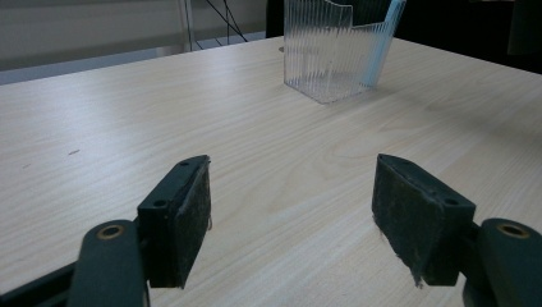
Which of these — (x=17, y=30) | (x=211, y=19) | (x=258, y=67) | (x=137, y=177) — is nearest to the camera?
(x=137, y=177)

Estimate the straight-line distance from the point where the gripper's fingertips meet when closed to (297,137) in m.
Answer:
0.157

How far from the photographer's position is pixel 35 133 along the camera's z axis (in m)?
0.255

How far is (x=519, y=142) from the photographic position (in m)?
0.280

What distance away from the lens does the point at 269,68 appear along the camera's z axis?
414 mm

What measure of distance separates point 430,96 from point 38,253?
0.417 m

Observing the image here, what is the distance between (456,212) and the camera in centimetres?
6.4

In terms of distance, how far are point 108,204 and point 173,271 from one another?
15.0 centimetres

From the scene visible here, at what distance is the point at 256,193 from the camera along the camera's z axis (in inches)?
8.08

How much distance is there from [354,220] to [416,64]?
376mm

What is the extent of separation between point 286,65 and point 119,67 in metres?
0.245

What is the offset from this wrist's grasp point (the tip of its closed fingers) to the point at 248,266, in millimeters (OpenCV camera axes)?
(-22, 57, 45)

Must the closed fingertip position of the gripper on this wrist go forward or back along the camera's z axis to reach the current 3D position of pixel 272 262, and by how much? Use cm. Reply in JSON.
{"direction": "forward", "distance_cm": 4.8}

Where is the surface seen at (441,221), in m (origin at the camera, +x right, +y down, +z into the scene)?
(0.041, 0.016, 0.066)

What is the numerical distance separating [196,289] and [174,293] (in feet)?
0.037

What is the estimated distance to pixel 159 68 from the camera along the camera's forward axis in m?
0.400

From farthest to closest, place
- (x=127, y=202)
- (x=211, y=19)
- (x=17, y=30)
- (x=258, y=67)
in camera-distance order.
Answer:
(x=211, y=19)
(x=17, y=30)
(x=258, y=67)
(x=127, y=202)

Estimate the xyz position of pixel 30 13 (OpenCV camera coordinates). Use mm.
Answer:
(-1009, -587, 1155)

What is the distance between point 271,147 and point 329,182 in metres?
0.063

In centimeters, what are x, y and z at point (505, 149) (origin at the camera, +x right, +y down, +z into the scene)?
(22.9, -0.5, 26.9)

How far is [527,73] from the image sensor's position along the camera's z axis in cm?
43.5

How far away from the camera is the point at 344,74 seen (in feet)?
1.026

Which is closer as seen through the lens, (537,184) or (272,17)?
(537,184)

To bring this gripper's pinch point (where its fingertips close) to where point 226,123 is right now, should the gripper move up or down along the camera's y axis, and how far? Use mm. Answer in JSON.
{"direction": "up", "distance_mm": 38}

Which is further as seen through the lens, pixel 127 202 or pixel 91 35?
pixel 91 35

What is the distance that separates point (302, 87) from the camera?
1.115 ft

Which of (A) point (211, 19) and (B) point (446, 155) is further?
(A) point (211, 19)
